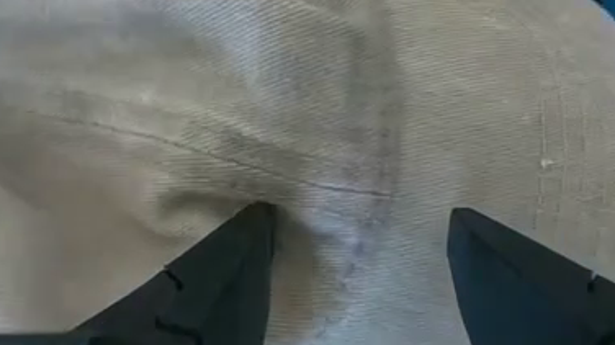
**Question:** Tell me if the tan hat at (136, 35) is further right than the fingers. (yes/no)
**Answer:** no

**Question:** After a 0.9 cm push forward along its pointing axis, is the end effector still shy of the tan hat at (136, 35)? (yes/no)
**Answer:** yes

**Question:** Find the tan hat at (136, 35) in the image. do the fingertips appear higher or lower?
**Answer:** lower

